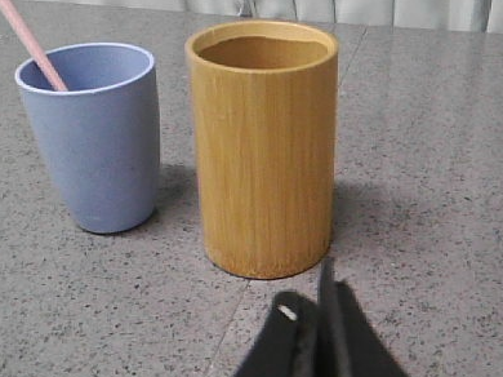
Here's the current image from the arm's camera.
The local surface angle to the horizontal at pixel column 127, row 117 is 86°.
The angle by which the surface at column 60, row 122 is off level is 85°.
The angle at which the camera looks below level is 32°.
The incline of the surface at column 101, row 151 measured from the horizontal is 85°.
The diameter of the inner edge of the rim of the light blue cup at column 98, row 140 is 7.1cm.
